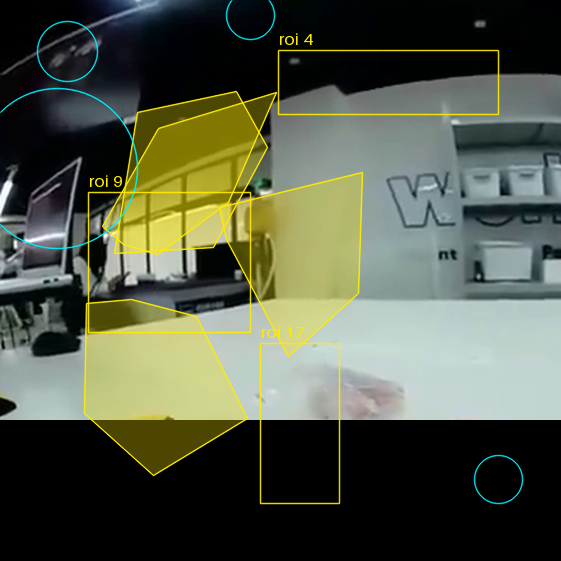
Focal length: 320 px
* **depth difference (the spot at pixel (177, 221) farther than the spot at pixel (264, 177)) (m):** 0.7
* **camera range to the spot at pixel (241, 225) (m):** 4.0
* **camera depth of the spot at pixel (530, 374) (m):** 0.2
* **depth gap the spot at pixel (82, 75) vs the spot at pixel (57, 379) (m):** 0.3
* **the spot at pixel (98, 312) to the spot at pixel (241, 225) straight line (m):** 2.1
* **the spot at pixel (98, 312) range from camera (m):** 2.1
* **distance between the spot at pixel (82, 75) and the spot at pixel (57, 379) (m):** 0.6
